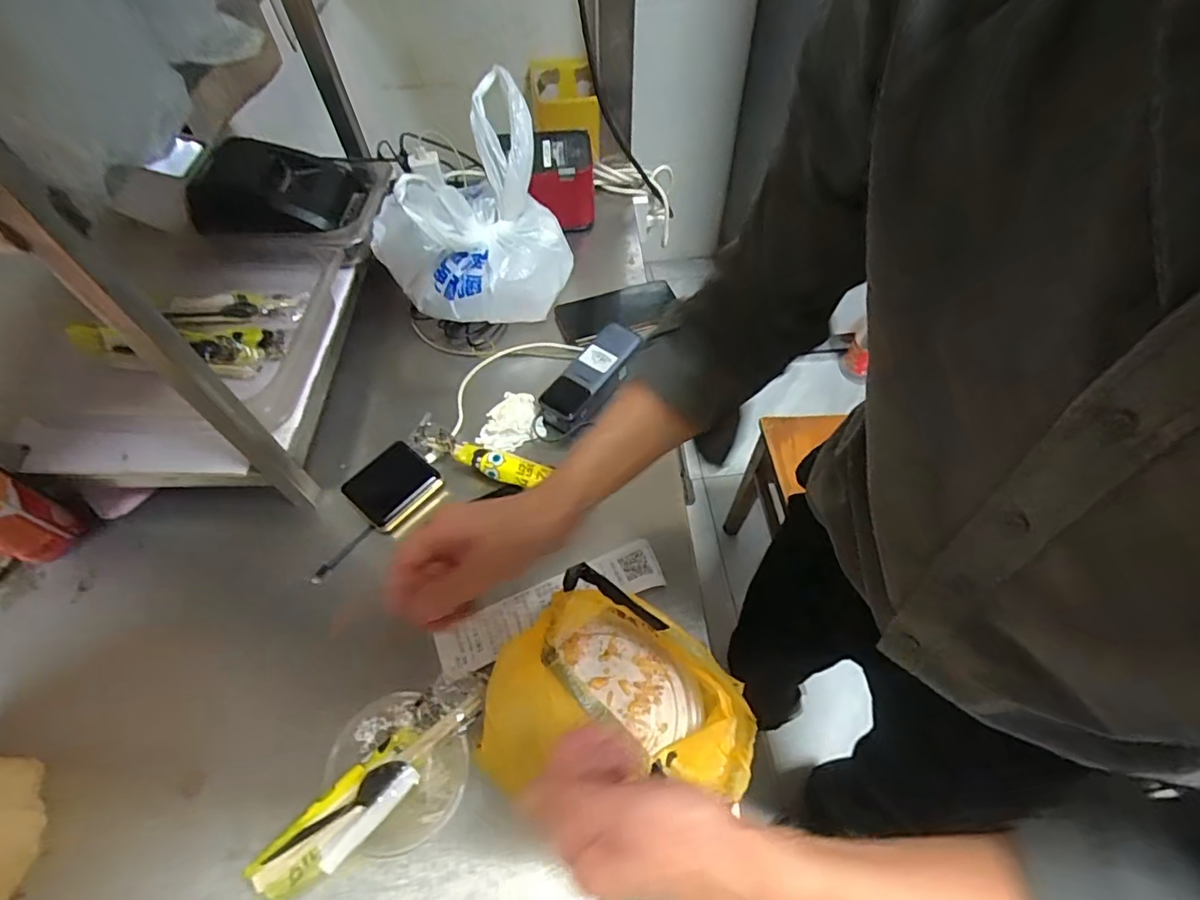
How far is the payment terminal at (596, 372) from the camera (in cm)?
70.2
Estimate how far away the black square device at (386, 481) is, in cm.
63.8
